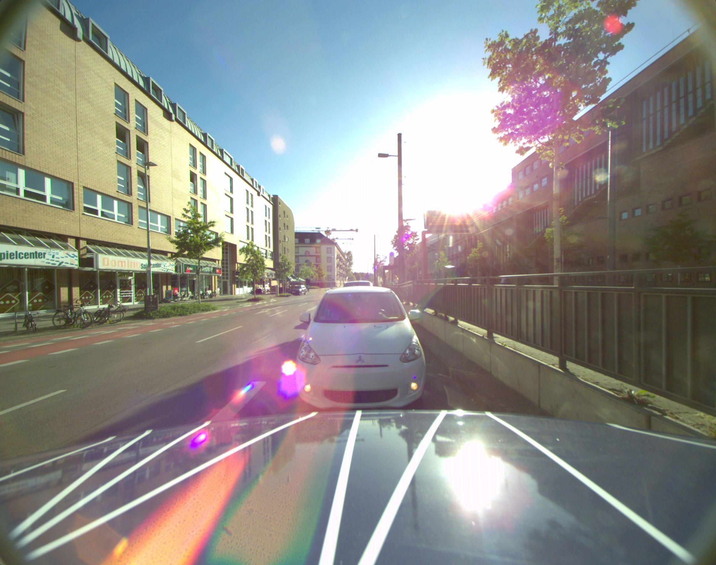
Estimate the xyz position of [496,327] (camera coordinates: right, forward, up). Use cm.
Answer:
(199, 366, -62)

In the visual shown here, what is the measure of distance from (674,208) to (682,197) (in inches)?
35.1

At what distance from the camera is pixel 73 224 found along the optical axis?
50.1ft

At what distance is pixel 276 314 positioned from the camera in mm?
14368

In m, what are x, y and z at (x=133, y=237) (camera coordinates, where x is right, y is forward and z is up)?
(-17.34, 19.27, 3.70)

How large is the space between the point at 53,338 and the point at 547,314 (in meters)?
15.5

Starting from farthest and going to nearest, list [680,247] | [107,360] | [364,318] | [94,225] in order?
1. [680,247]
2. [94,225]
3. [107,360]
4. [364,318]

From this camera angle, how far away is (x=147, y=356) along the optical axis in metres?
6.43

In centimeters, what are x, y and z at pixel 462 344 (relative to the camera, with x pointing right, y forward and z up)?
(188, 458, -108)

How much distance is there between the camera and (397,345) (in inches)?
125

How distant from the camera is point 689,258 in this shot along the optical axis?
18.3m

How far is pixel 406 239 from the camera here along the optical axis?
17.3 m

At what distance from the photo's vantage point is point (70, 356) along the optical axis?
6724 mm

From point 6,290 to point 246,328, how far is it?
46.7 feet

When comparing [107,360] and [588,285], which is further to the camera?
[588,285]

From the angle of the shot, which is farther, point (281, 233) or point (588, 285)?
point (281, 233)

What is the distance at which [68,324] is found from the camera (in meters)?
10.9

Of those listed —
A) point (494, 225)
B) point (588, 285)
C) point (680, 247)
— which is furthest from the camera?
point (494, 225)

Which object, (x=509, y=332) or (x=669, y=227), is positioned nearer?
(x=509, y=332)

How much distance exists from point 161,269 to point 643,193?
4446 centimetres

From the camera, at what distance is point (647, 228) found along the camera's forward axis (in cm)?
2362

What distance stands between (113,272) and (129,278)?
131 centimetres

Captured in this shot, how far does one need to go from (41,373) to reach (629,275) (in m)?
39.4
